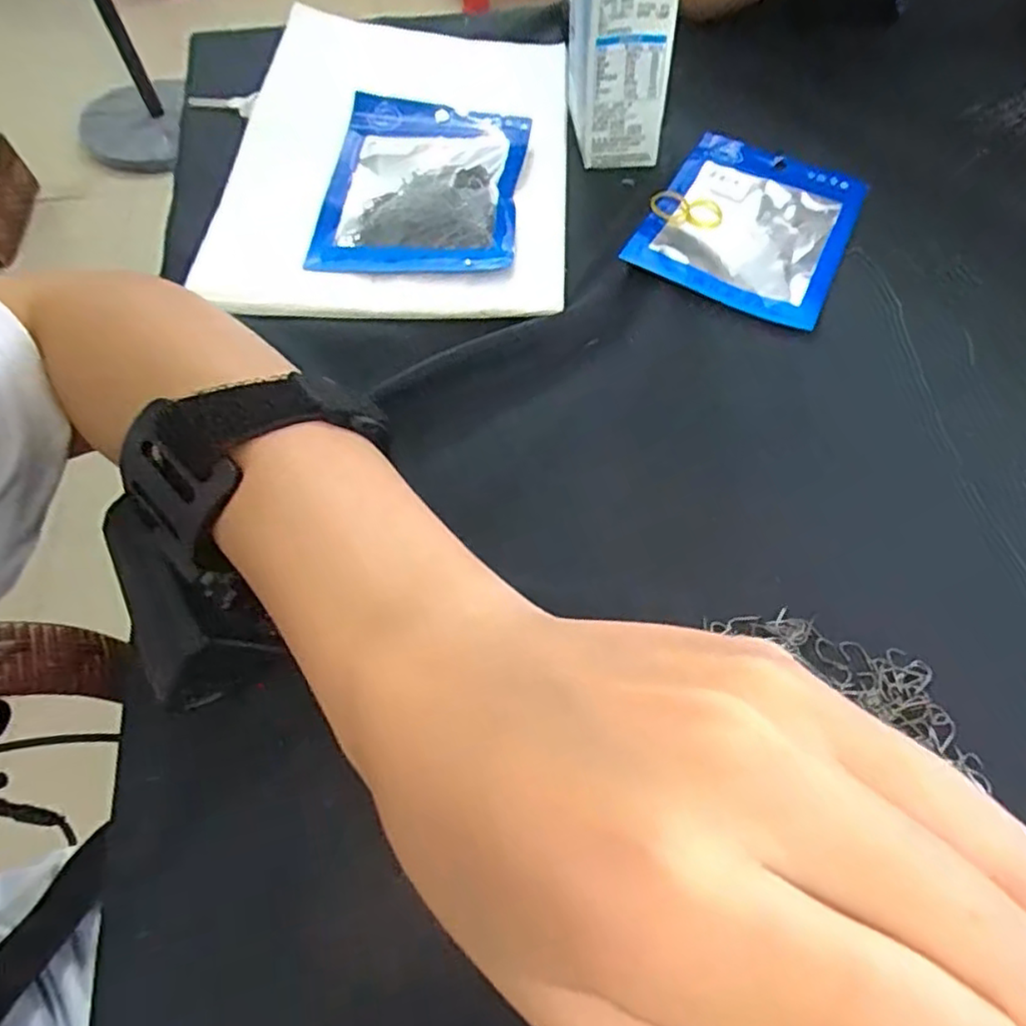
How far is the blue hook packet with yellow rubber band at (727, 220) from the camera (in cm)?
34.8
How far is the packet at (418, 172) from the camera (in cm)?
34.2
